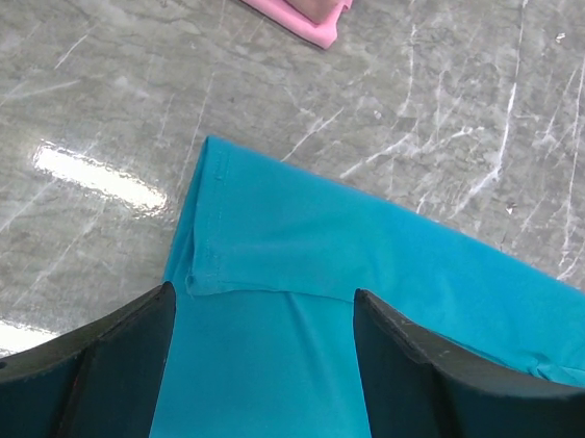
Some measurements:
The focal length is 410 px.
### how far is the teal cloth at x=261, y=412 away from the gripper tips
(Unit: mm)
197

